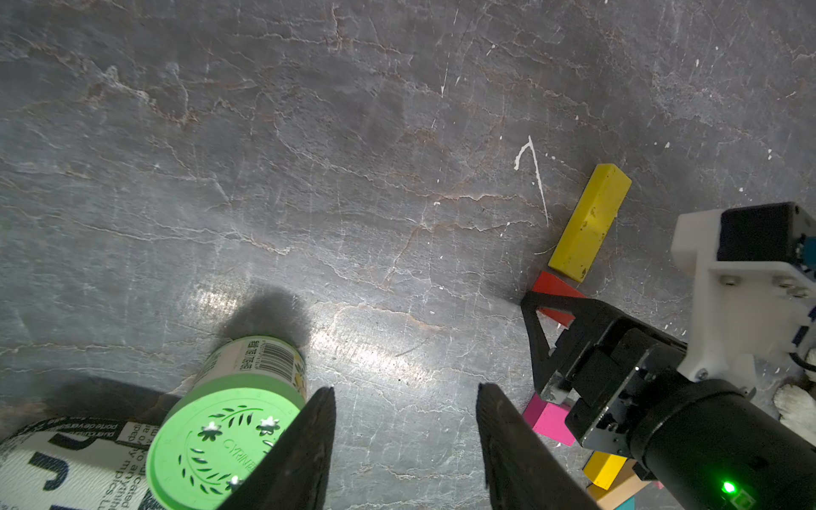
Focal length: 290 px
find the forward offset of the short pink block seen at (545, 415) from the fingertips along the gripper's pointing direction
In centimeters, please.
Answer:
9.8 cm.
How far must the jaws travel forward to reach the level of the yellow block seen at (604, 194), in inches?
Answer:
6.1 in.
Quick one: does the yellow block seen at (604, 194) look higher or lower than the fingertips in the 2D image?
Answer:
Higher.
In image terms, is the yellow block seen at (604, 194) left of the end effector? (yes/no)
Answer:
No.
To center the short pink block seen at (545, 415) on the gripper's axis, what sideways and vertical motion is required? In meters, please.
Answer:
0.122 m to the right, 0.151 m down.
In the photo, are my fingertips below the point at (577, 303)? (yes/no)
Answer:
Yes.
